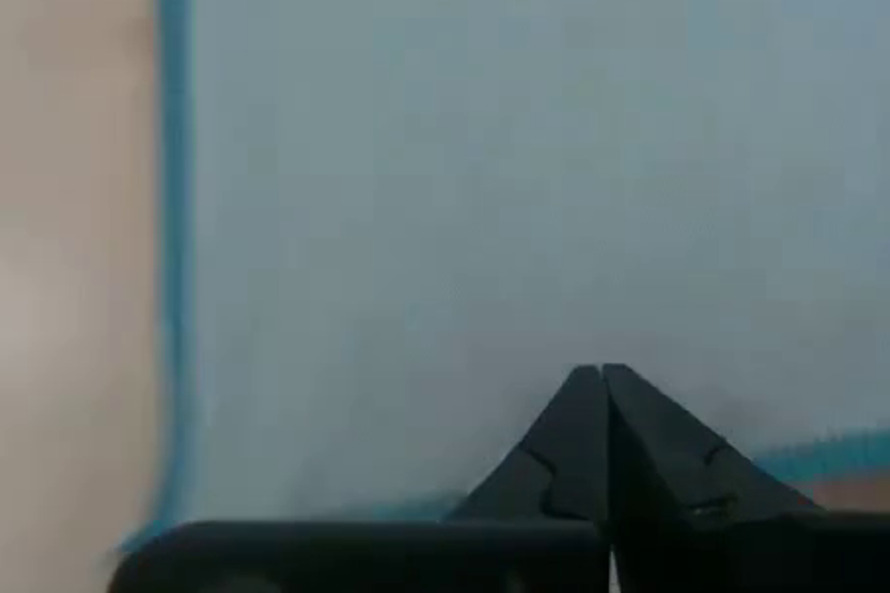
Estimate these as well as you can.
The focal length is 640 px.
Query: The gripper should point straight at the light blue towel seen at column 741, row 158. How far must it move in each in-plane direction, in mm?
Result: right 30 mm, up 34 mm
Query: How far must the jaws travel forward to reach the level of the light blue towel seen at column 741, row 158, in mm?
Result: 29 mm
